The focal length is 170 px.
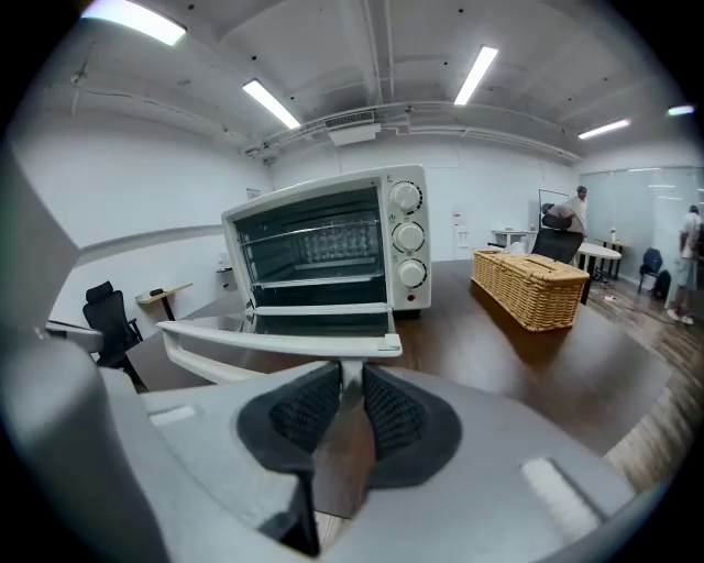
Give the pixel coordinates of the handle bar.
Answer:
(275,338)

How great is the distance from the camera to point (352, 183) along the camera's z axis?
0.810 feet

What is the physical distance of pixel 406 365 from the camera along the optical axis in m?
0.203

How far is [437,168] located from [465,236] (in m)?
1.622

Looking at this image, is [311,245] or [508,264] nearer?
[508,264]

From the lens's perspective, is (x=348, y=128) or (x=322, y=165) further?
(x=322, y=165)

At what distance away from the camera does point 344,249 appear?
1.754ft

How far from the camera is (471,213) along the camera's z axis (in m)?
3.081

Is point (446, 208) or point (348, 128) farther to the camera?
point (446, 208)

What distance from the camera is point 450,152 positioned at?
9.006 ft

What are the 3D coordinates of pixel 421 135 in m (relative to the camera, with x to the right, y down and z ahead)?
(1.469, -3.181, 2.745)

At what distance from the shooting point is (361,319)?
0.306 metres

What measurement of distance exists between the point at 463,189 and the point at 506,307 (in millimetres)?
3976

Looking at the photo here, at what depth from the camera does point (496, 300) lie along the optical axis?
309 millimetres

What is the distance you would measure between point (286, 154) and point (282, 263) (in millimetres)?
4406

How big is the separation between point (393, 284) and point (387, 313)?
0.196 ft

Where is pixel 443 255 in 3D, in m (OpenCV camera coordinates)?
(2.047, -0.614, 3.487)

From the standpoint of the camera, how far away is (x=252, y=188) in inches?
117.31
